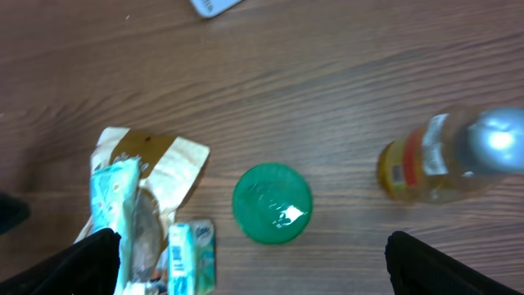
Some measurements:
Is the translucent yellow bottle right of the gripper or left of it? Should be right.
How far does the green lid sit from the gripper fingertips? Something like 0.117 metres.
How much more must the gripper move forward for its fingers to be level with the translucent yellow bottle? Close to 0.055 metres.
